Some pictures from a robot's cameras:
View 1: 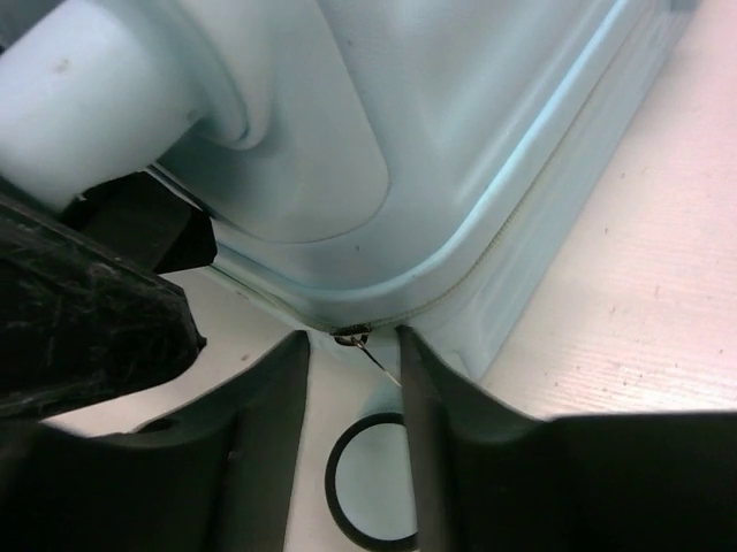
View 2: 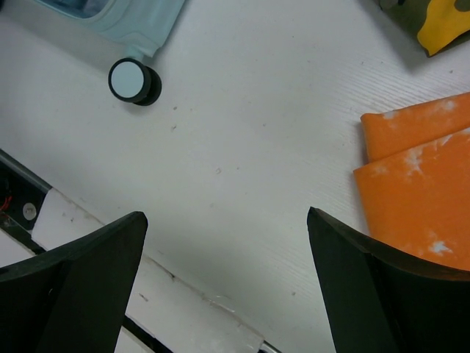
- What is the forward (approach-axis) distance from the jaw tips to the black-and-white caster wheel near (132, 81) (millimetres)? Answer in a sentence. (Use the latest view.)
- The remaining forward travel before the fingers are even with the black-and-white caster wheel near (132, 81) is 249 mm.
